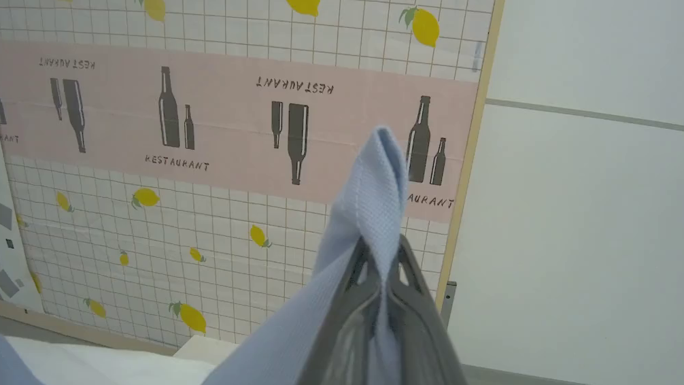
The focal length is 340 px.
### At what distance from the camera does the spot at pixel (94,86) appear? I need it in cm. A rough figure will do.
About 86 cm.

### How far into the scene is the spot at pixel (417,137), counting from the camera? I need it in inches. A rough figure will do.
About 28 in.

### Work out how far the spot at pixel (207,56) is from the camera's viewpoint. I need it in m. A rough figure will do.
About 0.78 m.

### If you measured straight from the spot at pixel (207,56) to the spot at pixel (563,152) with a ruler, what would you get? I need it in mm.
About 879 mm.

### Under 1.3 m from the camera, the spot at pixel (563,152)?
Yes.

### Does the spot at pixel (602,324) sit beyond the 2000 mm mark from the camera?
No.

